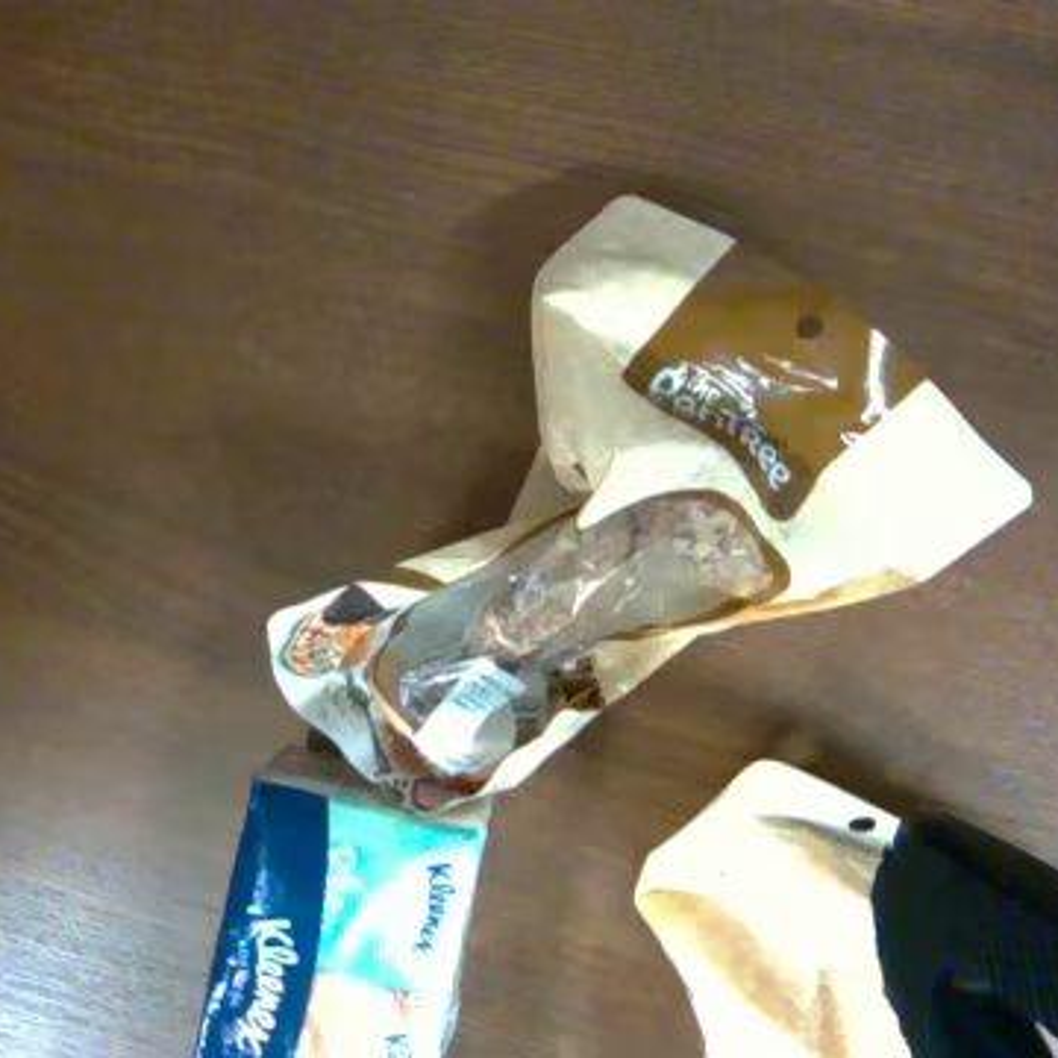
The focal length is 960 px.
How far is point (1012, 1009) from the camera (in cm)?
7.8
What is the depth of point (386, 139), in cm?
34.4
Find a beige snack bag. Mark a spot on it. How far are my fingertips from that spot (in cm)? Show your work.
Where the fingertips would meet: pixel (406, 869), depth ≈ 9.5 cm
Beige snack bag: pixel (783, 474), depth ≈ 29.1 cm
Forward = object depth − fingertip depth = 29.1 − 9.5 = 19.6 cm
Right of the fingertips ≈ 11.3 cm
Down from the fingertips ≈ -5.1 cm
Total distance = √(forward² + right² + down²) = √(19.6² + 11.3² + (-5.1)²) = 23.2 cm
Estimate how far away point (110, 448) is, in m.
0.358
